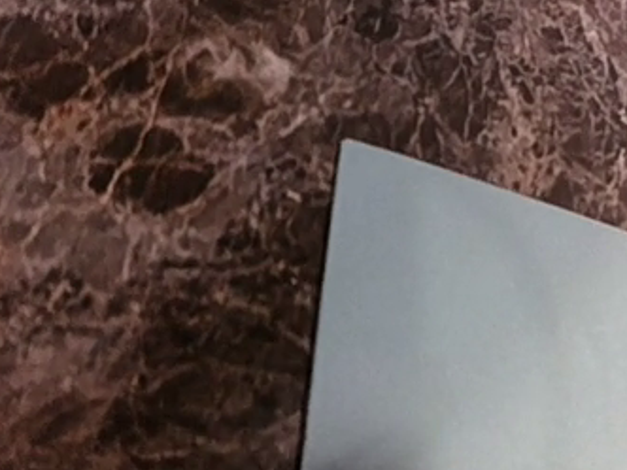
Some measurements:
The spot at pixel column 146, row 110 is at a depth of 103 millimetres.
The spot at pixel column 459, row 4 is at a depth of 138 millimetres.
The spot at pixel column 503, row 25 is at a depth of 142 millimetres.
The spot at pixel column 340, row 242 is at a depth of 113 millimetres.
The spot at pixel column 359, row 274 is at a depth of 113 millimetres.
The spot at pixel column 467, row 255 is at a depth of 123 millimetres.
